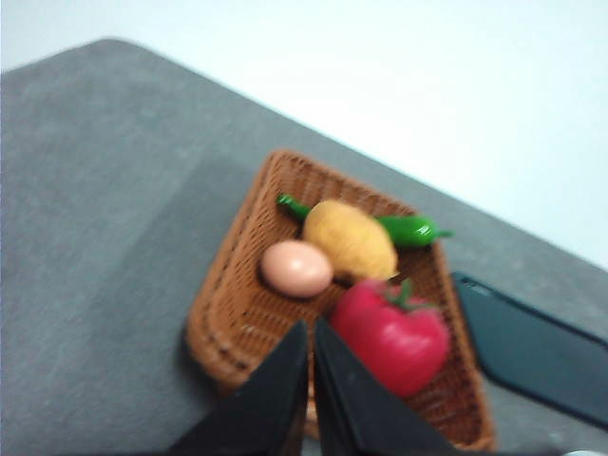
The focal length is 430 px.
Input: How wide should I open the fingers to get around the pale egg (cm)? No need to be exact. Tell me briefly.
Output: Close to 6 cm.
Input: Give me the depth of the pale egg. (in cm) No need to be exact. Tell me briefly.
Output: Somewhere near 33 cm.
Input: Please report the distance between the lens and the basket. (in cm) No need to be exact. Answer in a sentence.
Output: It's 30 cm away.
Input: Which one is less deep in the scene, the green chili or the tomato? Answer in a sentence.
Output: The tomato is nearer the lens.
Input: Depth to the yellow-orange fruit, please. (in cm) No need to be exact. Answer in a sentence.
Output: That's 37 cm.
